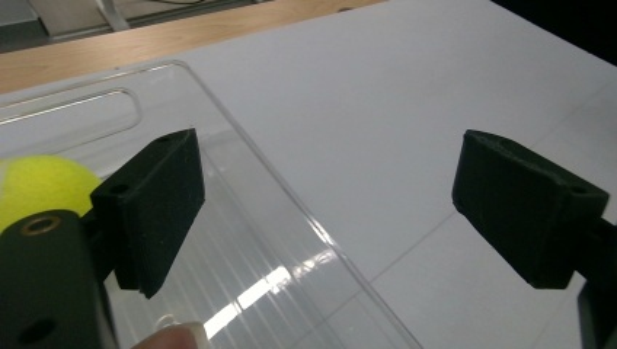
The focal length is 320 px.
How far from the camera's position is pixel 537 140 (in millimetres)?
334

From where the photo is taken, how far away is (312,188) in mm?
247

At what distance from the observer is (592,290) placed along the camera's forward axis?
0.062 m

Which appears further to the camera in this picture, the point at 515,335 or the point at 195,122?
the point at 195,122

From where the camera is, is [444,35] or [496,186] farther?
[444,35]

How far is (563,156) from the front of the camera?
32.5 centimetres

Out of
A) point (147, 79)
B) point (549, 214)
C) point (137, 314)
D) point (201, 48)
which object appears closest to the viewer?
point (549, 214)

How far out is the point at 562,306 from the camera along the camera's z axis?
0.723 feet

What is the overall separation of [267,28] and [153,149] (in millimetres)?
399

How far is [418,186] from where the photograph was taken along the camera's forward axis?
0.266 metres

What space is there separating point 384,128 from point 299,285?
0.576ft

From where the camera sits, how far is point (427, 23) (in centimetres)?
46.9

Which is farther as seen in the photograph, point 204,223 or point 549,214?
point 204,223

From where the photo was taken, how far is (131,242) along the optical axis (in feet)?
0.219

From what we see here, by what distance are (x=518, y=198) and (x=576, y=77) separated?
1.648ft

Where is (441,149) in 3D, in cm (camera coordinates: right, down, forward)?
(12.9, -2.4, 30.0)

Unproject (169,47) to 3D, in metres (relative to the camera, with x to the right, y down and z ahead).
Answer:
(-0.164, -0.152, 0.374)

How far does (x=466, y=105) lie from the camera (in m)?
0.352

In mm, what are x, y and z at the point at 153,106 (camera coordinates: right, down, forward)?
(-135, -59, 276)

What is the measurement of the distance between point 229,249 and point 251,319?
46mm

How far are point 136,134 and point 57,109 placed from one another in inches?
2.81

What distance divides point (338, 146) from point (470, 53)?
28.7 cm

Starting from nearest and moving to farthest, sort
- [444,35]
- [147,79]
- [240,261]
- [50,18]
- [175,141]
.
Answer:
[175,141]
[240,261]
[147,79]
[444,35]
[50,18]
